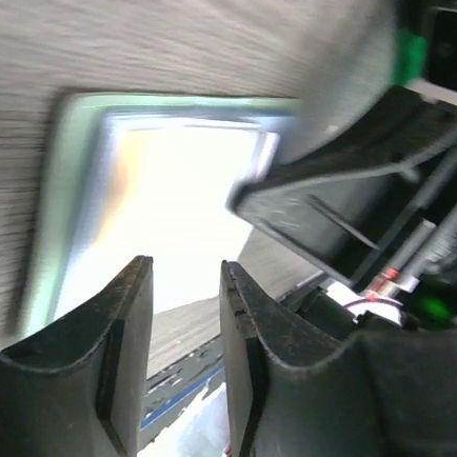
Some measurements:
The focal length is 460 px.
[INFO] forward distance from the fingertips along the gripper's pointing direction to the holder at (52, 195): 0.01 m.
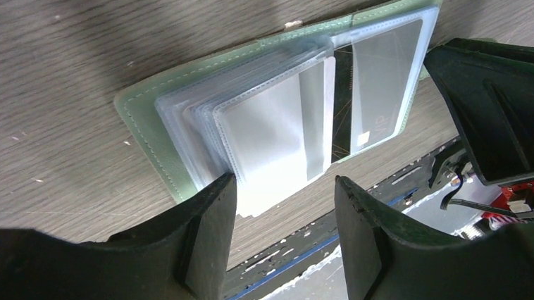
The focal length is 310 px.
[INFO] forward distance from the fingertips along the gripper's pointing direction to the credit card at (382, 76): 0.05 m.
